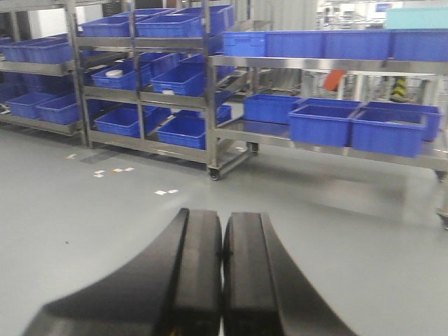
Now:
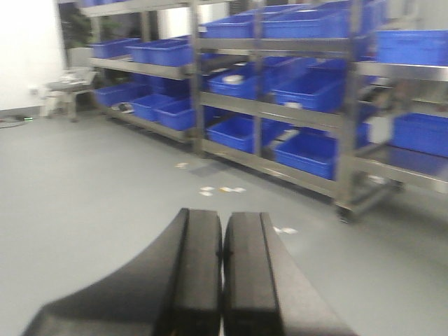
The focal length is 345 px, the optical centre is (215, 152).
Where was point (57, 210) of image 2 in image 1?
[30, 216]
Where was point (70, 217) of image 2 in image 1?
[44, 223]
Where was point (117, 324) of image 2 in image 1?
on the gripper
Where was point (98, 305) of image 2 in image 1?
on the gripper
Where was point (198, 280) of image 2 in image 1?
on the gripper
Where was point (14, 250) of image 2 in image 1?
out of view
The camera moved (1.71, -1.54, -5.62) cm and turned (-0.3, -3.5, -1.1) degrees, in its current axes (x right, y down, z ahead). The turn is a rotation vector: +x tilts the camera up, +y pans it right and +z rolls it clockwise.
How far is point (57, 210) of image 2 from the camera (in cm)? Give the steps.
Same point in image 1: (30, 216)
Lens distortion: small
Without the rotation = (30, 216) rotated by (0.3, 3.5, 1.1) degrees = (55, 209)
Parallax in x = 55 − 57 = -2 px, too small to triangulate
Estimated depth ≈ 212.9 cm
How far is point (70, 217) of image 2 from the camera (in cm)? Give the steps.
Same point in image 1: (44, 223)
Lens distortion: small
Without the rotation = (44, 223) rotated by (0.3, 3.5, 1.1) degrees = (68, 216)
Parallax in x = 68 − 70 = -2 px, too small to triangulate
Estimated depth ≈ 208.0 cm
